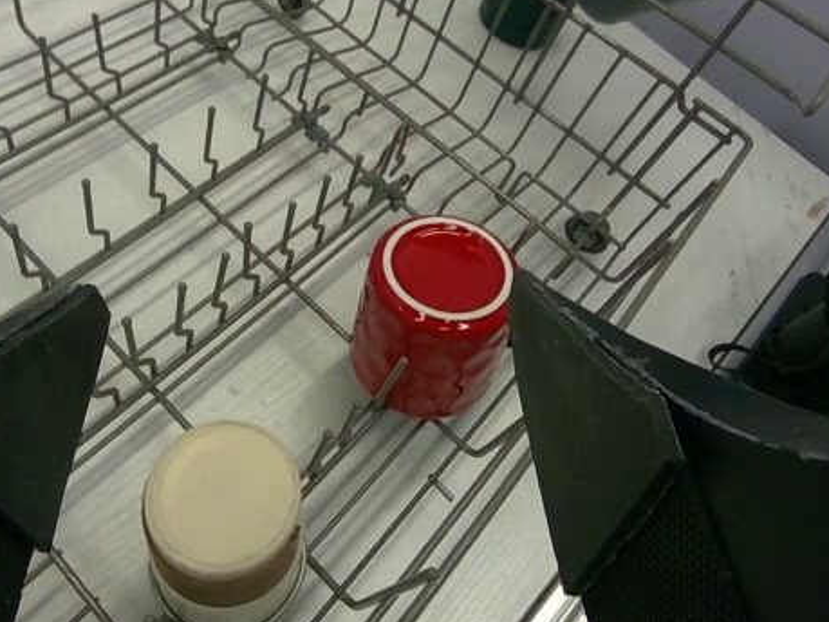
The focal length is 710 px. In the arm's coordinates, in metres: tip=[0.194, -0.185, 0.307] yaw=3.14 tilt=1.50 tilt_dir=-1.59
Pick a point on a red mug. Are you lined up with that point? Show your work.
Red mug: at (432, 304)
Where the gripper would land if it went straight down: (231, 528)
Gap right in the picture ~ 0.094 m
Gap up in the picture ~ 0.111 m
Picture right, in the arm's axes = (cos(yaw), sin(yaw)) = (cos(3.14), sin(3.14)) = (-1.000, 0.002)
Picture up, in the arm's axes = (-sin(yaw), cos(yaw)) = (-0.002, -1.000)
Move = gap right * picture right + gap up * picture up = 0.094 * (-1.000, 0.002) + 0.111 * (-0.002, -1.000) = (-0.094, -0.111) m
New position = tip + move = (0.194, -0.185) + (-0.094, -0.111) = (0.100, -0.296) m
Distance to move = sqrt((-0.094)**2 + (-0.111)**2) = 0.145 m
Lined up (within 0.02 m)? 0.145 >= 0.02, so no
